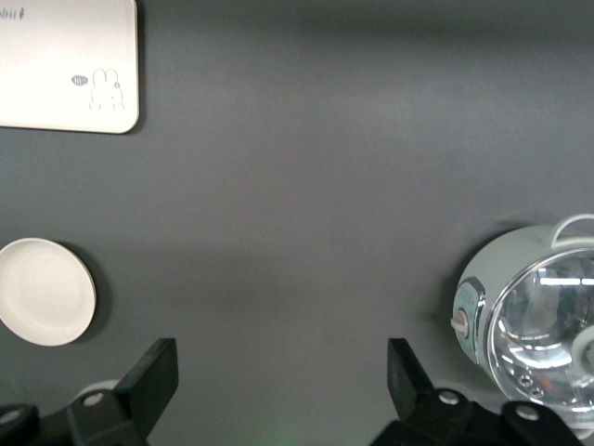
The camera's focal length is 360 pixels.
What depth would a depth sensor at the camera report for pixel [298, 391]? Report lengths in centimeters. Write numbers in words. Sixty-four centimetres.
Please determine how far apart pixel [346, 406] and pixel [22, 235] are. Report lengths in centimeters. Write numbers in words. Sixty-six centimetres.
Depth order question: does pixel [514, 312] come after pixel [22, 235] going away from the camera? (Y/N) N.
depth of pixel [148, 75]
Report lengths in centimeters. Write numbers in words. Fifty-six centimetres.
what is distance of pixel [156, 411] to the camera
Report lengths in centimeters. Write numbers in words. Thirteen centimetres.
